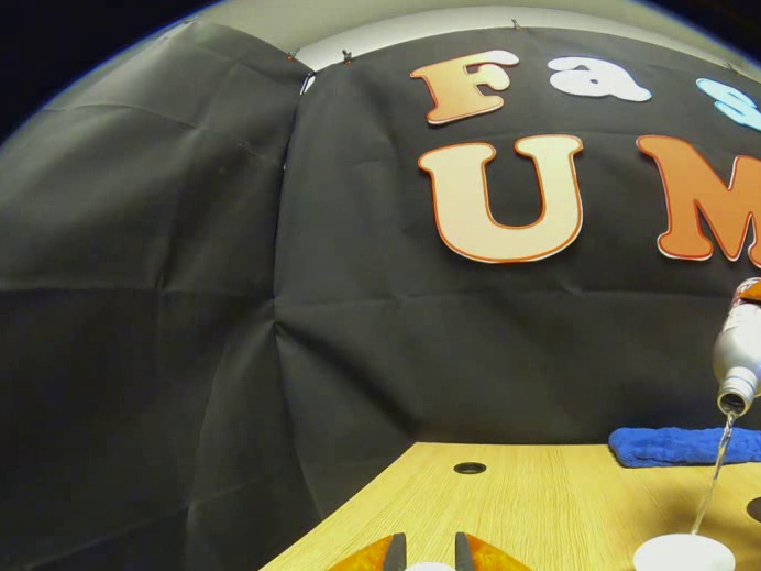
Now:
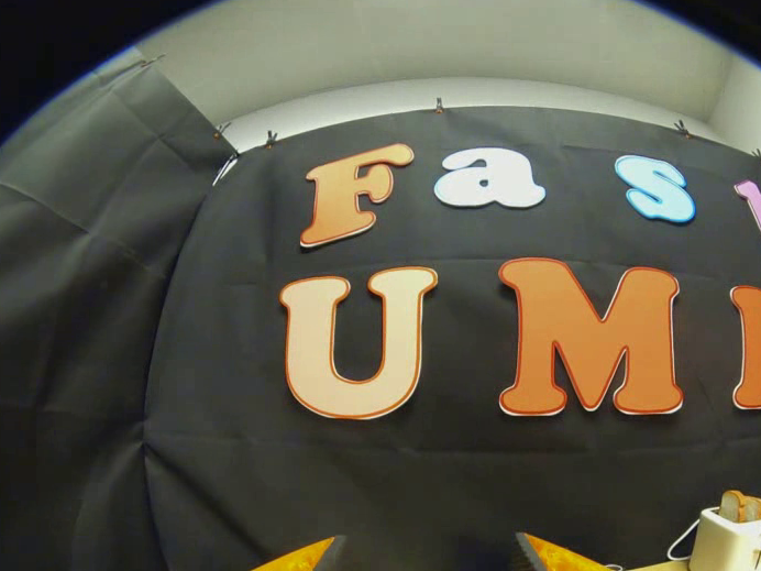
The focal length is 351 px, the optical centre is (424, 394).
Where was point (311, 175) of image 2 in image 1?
[416, 74]
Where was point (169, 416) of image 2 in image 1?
[305, 289]
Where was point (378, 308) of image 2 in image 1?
[529, 166]
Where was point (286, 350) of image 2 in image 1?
[434, 207]
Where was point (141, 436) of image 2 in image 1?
[272, 314]
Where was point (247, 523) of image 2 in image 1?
[398, 389]
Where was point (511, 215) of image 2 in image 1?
[629, 105]
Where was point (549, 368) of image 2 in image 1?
[694, 220]
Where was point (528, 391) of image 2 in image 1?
[680, 237]
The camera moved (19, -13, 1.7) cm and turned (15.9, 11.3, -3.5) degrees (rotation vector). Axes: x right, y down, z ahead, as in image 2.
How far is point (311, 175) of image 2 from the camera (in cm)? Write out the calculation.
Same point in image 1: (416, 74)
Lens distortion: too large to triangulate
Depth by eye ~ 67.2 cm
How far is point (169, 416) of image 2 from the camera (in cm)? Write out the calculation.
Same point in image 1: (305, 289)
Lens distortion: too large to triangulate
Depth by eye ~ 60.8 cm
